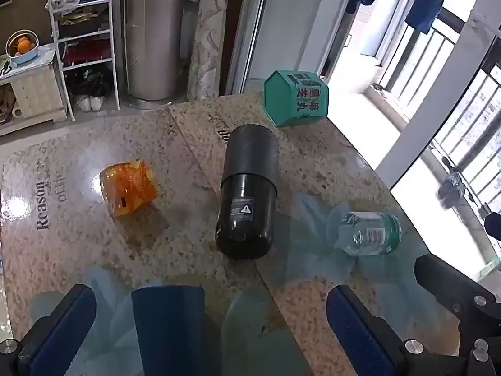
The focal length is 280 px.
If the items were numbered upward starting from the bottom of the picture, which of the black cylinder at (246, 190) or the dark blue cup gets the larger number? the black cylinder
Of left or right, which half of the picture lacks the dark blue cup? right
